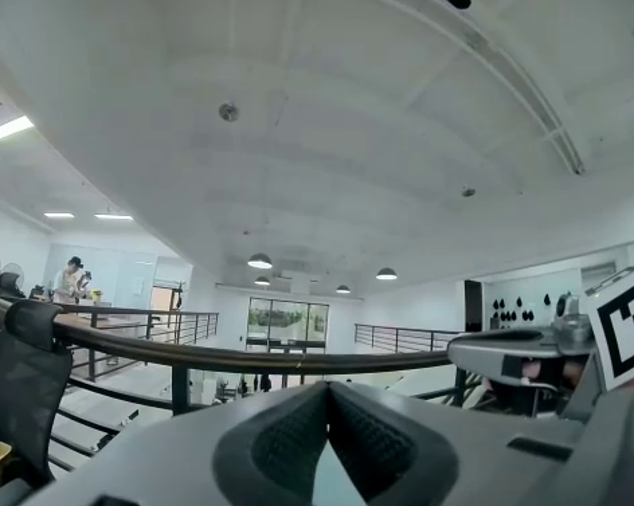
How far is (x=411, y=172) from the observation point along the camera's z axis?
10.358ft

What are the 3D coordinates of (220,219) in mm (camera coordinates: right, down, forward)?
(-2408, -886, 4891)

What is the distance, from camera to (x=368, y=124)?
2.471 metres

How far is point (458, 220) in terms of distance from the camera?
408.8 centimetres

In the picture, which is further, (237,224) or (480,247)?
(237,224)

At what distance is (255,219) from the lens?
4869 mm

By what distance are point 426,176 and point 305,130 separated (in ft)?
6.855

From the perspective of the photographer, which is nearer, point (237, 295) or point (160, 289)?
point (160, 289)

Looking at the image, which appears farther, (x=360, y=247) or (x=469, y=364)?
(x=360, y=247)

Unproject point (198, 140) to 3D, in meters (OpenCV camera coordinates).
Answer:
(-1.853, -1.826, 2.812)

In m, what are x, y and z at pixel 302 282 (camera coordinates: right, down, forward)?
(-0.481, 0.994, 6.783)

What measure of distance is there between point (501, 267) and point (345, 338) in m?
5.565

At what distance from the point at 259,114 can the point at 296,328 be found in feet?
21.583

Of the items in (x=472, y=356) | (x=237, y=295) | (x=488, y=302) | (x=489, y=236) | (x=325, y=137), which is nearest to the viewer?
(x=472, y=356)

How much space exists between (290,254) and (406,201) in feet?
12.879

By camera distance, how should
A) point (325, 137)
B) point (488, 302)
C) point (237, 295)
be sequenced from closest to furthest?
point (325, 137), point (488, 302), point (237, 295)

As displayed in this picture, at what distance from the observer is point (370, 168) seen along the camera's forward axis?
10.614ft

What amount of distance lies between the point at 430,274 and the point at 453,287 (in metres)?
0.681

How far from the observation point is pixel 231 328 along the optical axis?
649.0cm

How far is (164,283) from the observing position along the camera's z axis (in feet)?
15.178

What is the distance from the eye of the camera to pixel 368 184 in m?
3.585

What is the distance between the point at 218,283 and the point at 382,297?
576.8 cm

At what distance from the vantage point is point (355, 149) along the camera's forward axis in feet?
9.579
